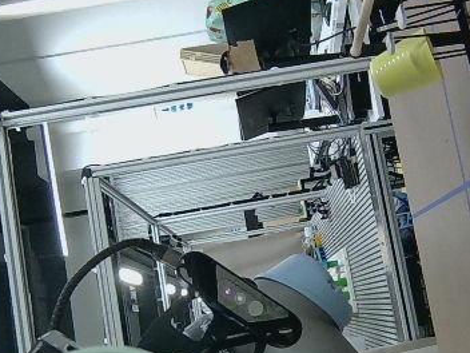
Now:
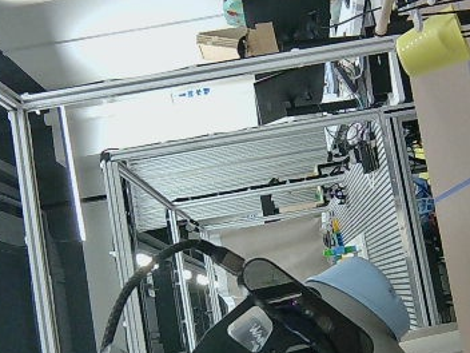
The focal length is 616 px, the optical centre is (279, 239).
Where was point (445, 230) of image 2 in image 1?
[422, 245]
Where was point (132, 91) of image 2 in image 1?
[114, 108]
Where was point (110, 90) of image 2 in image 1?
[91, 107]
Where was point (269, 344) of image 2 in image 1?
moved
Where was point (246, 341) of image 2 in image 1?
moved
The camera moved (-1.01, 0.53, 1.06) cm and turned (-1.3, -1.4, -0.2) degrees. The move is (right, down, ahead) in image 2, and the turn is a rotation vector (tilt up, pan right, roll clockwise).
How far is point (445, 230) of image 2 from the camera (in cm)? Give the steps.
In image 1: (422, 245)
Lens distortion: small
Corrected for the turn = (422, 245) rotated by (1.3, 1.4, 0.2) degrees = (438, 232)
Shift in x = 438 - 445 = -7 px, too small to triangulate
Depth by eye ≈ 137.9 cm
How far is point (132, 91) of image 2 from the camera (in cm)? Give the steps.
In image 1: (114, 108)
Lens distortion: small
Corrected for the turn = (114, 108) rotated by (1.3, 1.4, 0.2) degrees = (130, 94)
Shift in y = 94 - 91 = 3 px, too small to triangulate
Depth by eye ≈ 151.2 cm
